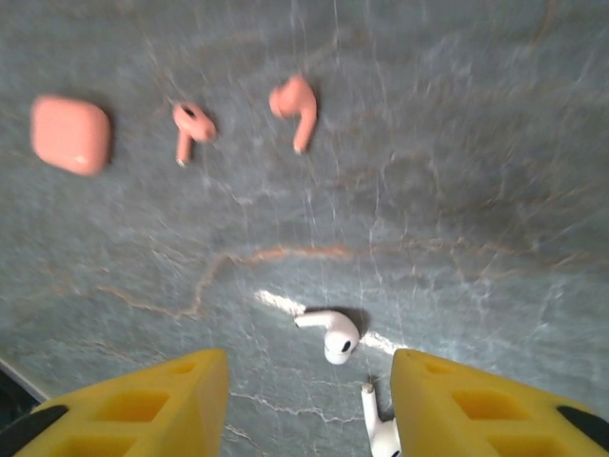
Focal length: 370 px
Prompt: Please tell me the depth of the spot at (446, 327) as seen from the camera.
Response: 156mm.

Prompt: Which one is more in the foreground, the spot at (245, 346) or the spot at (562, 390)?
Response: The spot at (562, 390).

Prompt: Does the spot at (201, 262) sit beyond the 300mm mark from the camera? True or false?
Response: False.

Prompt: How much distance separates the camera from the spot at (93, 211)?
Response: 252mm.

Prompt: Tell me how far it is between the spot at (245, 346) and the spot at (562, 390).
Response: 146mm.

Prompt: How far are the spot at (595, 50) and the spot at (201, 262) from each other?
Response: 198mm.

